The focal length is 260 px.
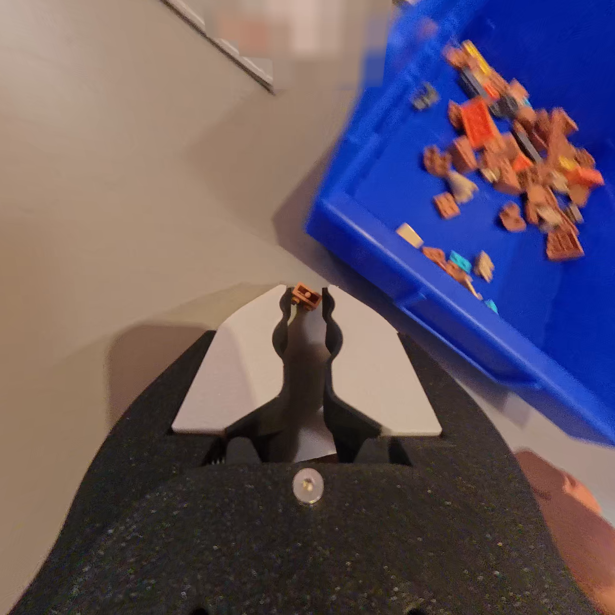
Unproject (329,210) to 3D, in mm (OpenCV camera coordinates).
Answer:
(10, -42, 113)

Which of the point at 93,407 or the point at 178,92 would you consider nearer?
the point at 93,407

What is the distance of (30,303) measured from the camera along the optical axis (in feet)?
0.383

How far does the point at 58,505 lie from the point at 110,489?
0.094 meters

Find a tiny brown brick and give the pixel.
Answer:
(305, 296)

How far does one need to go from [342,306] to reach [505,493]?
0.073 metres

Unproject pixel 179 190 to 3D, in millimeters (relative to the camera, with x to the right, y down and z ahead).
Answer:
(-73, -67, 147)

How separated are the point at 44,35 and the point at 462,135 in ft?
0.948

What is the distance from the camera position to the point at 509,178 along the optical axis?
0.209 metres

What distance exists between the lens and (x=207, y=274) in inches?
5.59

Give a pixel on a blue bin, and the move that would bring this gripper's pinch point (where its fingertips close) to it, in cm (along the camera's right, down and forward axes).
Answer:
[382,199], offset (5.4, -6.7, 3.9)

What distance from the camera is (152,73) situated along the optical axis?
15.5 cm

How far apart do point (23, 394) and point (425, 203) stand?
25.4cm

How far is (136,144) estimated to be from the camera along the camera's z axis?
145 mm

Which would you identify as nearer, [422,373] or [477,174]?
[422,373]

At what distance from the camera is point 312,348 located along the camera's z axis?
15.0 centimetres

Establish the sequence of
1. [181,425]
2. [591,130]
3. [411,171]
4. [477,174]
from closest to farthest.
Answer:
[181,425] → [411,171] → [477,174] → [591,130]

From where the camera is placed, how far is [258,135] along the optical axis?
0.552 ft

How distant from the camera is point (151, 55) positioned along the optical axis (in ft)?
0.517
